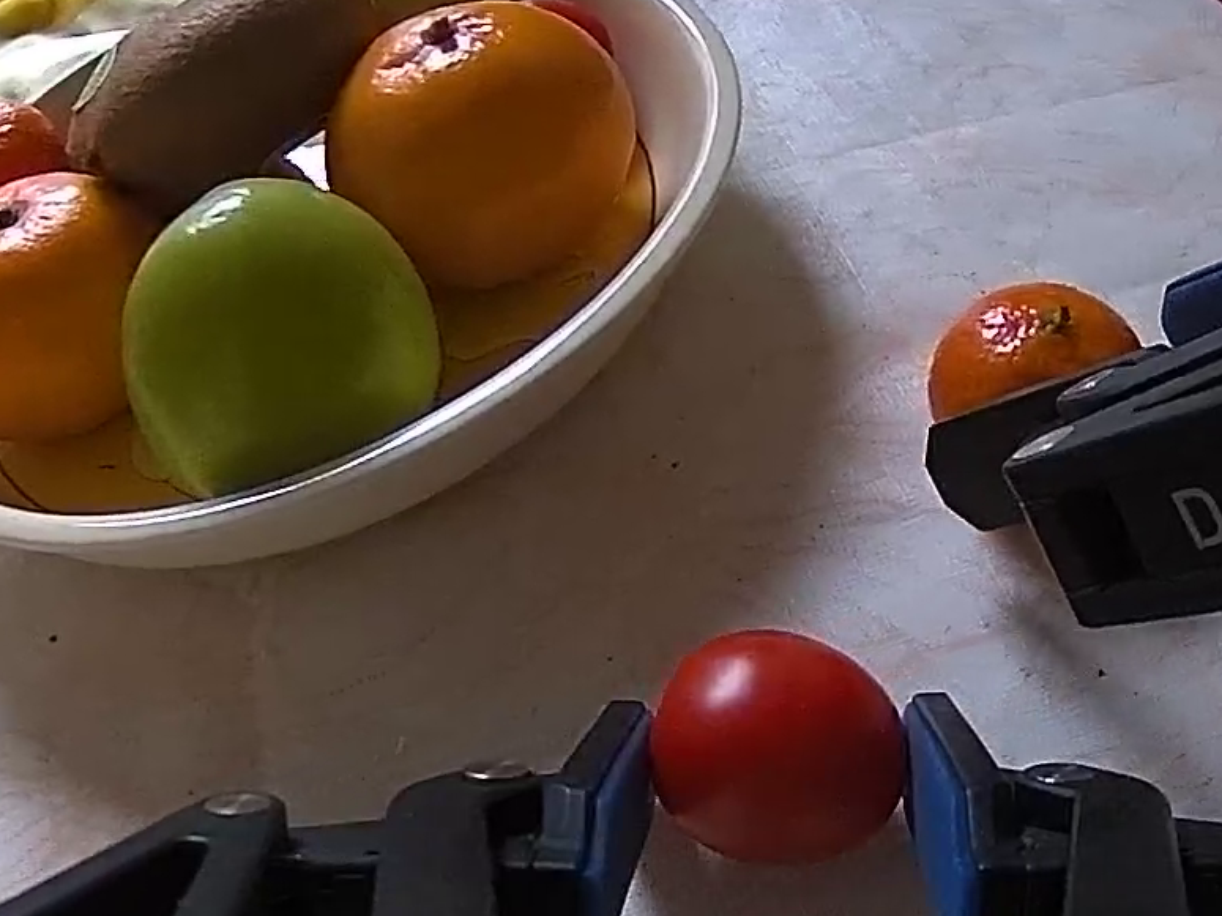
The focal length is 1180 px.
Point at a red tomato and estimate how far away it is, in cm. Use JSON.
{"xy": [778, 744], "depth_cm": 13.4}
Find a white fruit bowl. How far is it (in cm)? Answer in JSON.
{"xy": [681, 76], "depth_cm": 23.7}
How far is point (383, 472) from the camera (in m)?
0.166
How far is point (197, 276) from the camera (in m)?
0.163
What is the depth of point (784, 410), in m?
0.213
